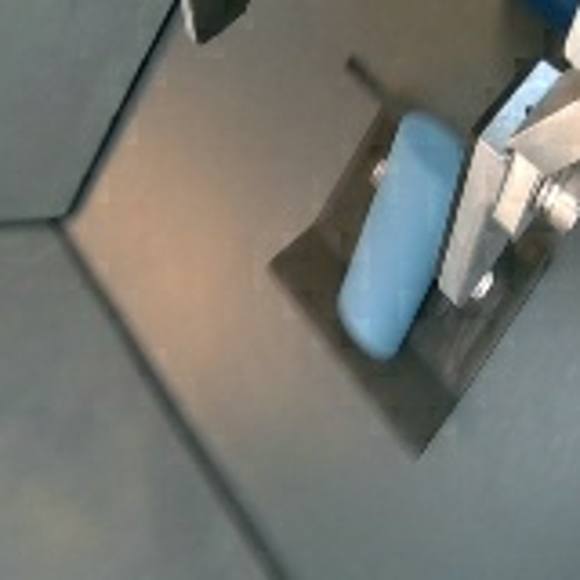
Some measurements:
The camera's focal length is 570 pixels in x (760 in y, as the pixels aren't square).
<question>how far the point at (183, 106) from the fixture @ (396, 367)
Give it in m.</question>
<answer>0.213</answer>
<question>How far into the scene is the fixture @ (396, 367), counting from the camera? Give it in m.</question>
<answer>0.325</answer>
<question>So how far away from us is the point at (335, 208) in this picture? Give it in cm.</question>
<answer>35.6</answer>
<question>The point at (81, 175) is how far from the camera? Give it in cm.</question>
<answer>44.7</answer>
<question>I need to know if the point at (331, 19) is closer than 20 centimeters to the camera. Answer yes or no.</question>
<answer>No</answer>
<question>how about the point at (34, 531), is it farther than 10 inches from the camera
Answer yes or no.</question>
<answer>Yes</answer>
